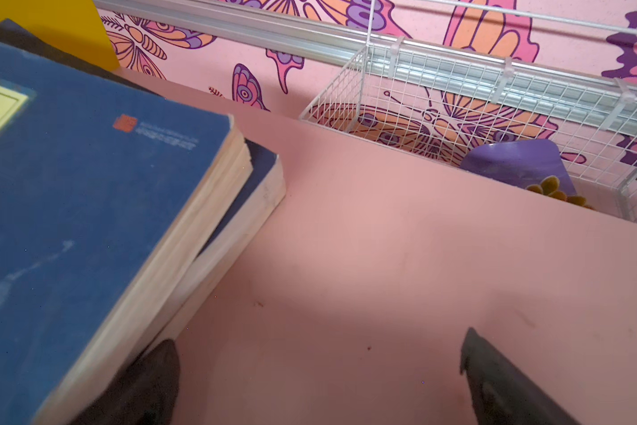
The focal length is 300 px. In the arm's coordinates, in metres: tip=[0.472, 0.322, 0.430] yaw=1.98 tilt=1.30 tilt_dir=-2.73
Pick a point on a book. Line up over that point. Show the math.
Book: at (62, 215)
Going straight down, the gripper lands at: (316, 371)
Gap right in the image ≈ -0.076 m
Gap up in the image ≈ 0.025 m
Image right, in the arm's axes = (cos(yaw), sin(yaw)) = (cos(1.98), sin(1.98)) = (-0.398, 0.917)
Image up, in the arm's axes = (-sin(yaw), cos(yaw)) = (-0.917, -0.398)
Move = gap right · image right + gap up · image up = -0.076 · (-0.398, 0.917) + 0.025 · (-0.917, -0.398) = (0.007, -0.080) m
Target = tip + move = (0.472, 0.322) + (0.007, -0.080) = (0.479, 0.242) m
Distance to move = √(0.007² + (-0.080)²) = 0.080 m
Already lined up (within 0.02 m)? 0.080 ≥ 0.02, so no
